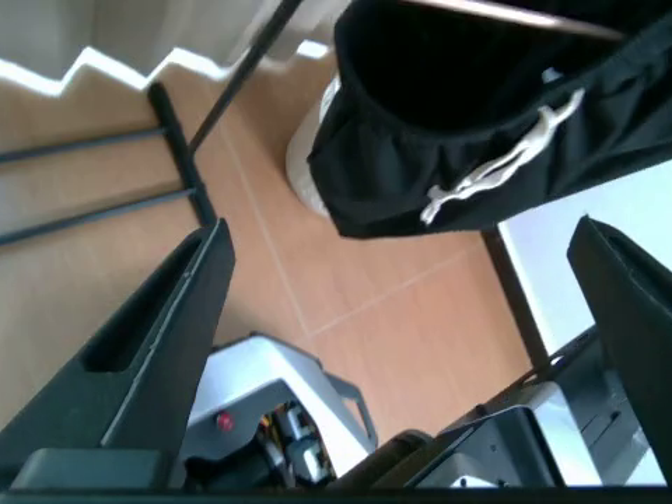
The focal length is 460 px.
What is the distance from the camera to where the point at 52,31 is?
899 mm

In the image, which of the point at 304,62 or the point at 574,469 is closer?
the point at 574,469

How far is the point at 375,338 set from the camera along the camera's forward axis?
53.21 inches

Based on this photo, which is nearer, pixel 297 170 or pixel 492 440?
pixel 492 440

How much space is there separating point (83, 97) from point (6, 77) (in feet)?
0.457

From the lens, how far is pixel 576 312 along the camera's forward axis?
4.834ft

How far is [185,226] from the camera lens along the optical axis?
115.1 centimetres

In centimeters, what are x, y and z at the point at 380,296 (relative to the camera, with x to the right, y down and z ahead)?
(13.8, 13.5, 139.2)

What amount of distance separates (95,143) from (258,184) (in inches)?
15.48

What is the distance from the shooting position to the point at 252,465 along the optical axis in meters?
0.909

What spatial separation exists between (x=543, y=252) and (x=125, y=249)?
1.262 meters

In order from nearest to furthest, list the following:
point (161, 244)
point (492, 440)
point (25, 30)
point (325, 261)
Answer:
1. point (492, 440)
2. point (25, 30)
3. point (161, 244)
4. point (325, 261)

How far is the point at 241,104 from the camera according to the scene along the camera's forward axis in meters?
1.304

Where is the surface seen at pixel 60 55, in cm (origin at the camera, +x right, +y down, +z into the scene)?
(-56.2, -40.4, 97.6)

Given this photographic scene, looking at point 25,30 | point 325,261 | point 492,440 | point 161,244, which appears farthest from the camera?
point 325,261

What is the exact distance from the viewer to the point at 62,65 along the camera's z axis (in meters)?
1.016

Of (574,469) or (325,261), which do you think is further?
(325,261)

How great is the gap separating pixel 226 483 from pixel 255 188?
0.729 meters

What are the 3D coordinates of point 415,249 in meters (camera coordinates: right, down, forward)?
(0.265, -0.007, 1.502)

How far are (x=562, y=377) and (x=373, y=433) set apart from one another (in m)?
0.655

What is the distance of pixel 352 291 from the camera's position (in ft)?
4.417

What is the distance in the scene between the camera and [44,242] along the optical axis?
3.253ft

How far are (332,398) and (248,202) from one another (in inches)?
22.50
